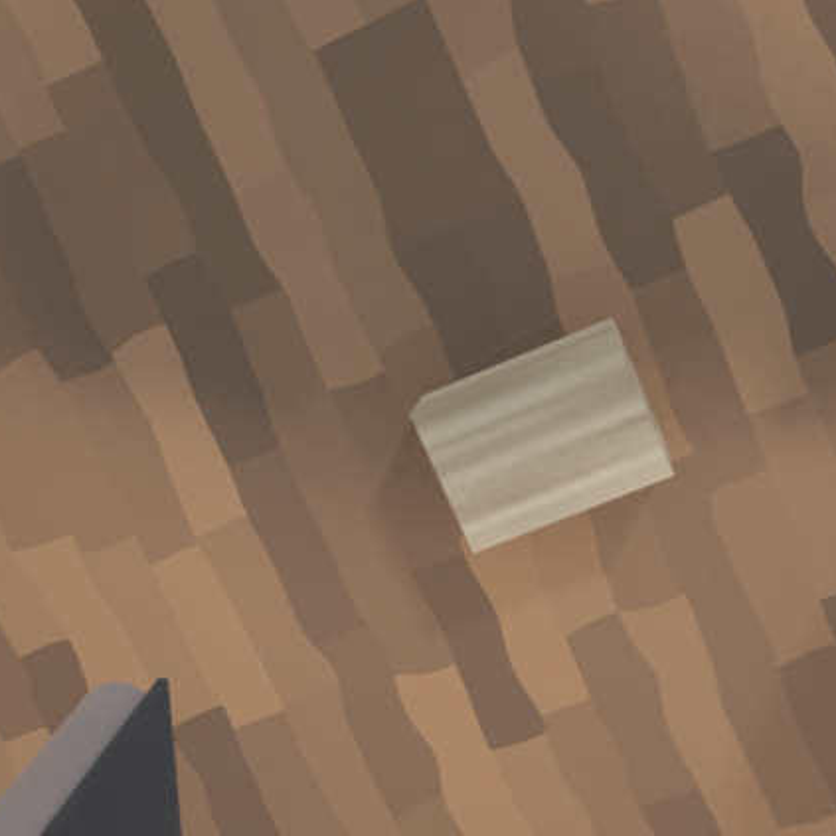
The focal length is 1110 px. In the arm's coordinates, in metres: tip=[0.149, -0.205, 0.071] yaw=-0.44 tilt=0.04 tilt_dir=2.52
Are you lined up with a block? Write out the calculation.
Block: pixel (542, 435)
Where the gripper would land: (587, 463)
Gap right in the image ≈ -0.008 m
Gap up in the image ≈ 0.005 m
Image right, in the arm's axes = (cos(yaw), sin(yaw)) = (cos(-0.44), sin(-0.44)) = (0.905, -0.426)
Image up, in the arm's axes = (-sin(yaw), cos(yaw)) = (0.426, 0.905)
Move = gap right · image right + gap up · image up = -0.008 · (0.905, -0.426) + 0.005 · (0.426, 0.905) = (-0.005, 0.008) m
Goal = tip + move = (0.149, -0.205) + (-0.005, 0.008) = (0.144, -0.197) m
Length of the move = √((-0.005)² + 0.008²) = 0.009 m
Lined up (within 0.02 m)? 0.009 < 0.02, so yes
